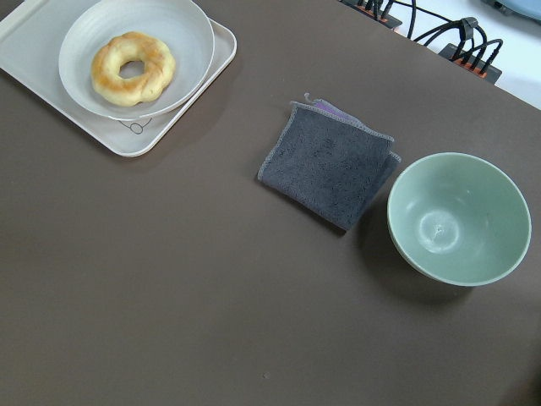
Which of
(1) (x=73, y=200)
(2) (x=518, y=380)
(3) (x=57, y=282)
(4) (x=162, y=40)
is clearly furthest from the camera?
(4) (x=162, y=40)

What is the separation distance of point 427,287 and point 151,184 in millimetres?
326

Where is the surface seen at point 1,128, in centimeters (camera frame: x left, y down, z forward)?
(34.4, -9.3, 49.6)

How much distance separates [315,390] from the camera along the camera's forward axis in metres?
0.380

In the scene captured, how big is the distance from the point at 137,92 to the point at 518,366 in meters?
0.503

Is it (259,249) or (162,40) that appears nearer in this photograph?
(259,249)

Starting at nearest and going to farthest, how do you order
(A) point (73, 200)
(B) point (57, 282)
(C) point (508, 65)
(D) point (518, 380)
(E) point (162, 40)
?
(D) point (518, 380), (B) point (57, 282), (A) point (73, 200), (E) point (162, 40), (C) point (508, 65)

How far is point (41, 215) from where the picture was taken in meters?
0.454

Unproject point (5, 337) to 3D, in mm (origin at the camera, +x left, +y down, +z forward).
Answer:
(280, 143, 409)

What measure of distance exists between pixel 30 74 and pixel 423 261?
544 millimetres

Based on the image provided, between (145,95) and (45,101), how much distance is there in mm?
147

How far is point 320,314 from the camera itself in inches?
15.87

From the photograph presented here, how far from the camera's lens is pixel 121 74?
0.502 metres

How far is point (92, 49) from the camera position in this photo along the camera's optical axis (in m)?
0.524

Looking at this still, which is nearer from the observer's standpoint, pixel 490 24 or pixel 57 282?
pixel 57 282

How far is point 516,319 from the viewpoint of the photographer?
0.392m

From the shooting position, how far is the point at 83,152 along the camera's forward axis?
0.478 metres

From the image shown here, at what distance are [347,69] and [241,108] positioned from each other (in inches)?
5.74

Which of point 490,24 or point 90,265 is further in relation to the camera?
point 490,24

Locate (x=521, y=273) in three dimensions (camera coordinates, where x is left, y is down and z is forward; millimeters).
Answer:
(-260, 75, 407)

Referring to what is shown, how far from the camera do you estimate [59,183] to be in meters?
0.466

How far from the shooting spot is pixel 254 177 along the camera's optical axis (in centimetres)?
45.7

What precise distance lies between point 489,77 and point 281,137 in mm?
347
